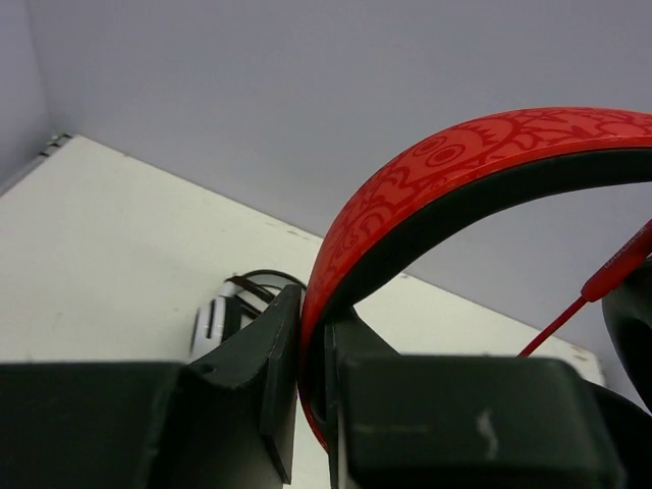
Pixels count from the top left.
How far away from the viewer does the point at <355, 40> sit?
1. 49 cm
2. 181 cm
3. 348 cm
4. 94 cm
1. 49 cm
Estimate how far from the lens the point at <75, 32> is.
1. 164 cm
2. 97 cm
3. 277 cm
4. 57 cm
4. 57 cm
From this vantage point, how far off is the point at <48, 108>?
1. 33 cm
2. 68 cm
2. 68 cm
